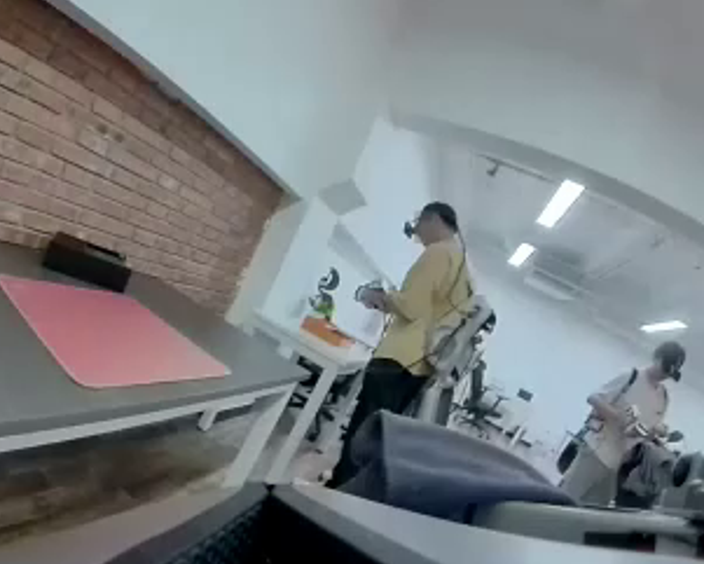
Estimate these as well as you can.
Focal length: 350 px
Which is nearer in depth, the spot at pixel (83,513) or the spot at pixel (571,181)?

the spot at pixel (83,513)

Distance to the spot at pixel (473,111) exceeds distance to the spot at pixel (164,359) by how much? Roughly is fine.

126 centimeters

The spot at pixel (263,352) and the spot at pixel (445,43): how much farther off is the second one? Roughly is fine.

94 centimeters

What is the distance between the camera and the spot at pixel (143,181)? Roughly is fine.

114 centimeters

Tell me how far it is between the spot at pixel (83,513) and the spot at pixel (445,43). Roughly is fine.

299 centimeters

